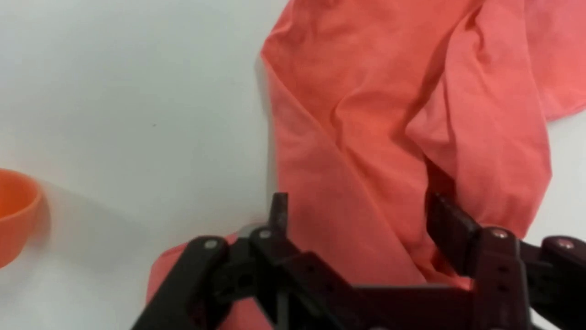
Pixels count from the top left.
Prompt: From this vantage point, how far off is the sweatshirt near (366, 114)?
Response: Maybe 184 mm.

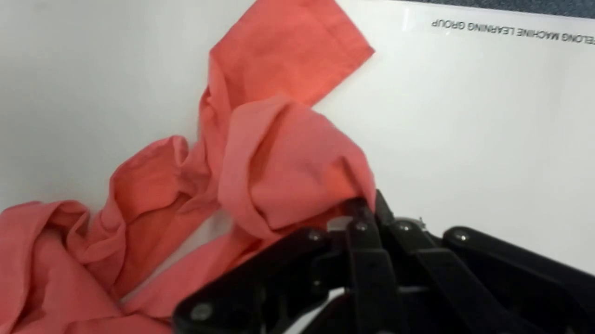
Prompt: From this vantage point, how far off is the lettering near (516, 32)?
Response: Maybe 309 mm.

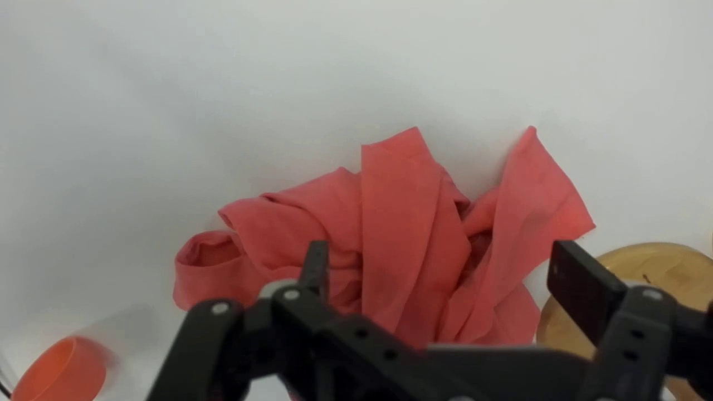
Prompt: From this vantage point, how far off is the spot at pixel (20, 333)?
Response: Maybe 348 mm.

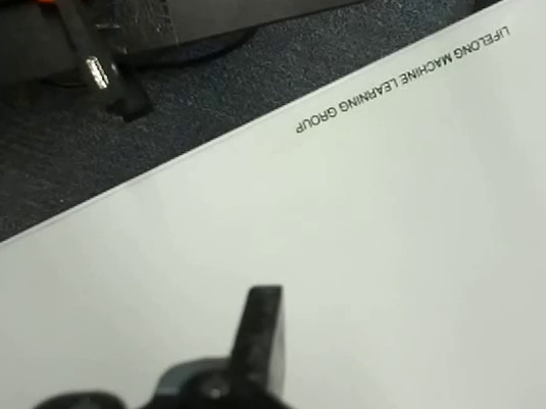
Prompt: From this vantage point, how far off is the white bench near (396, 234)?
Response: Maybe 502 mm.

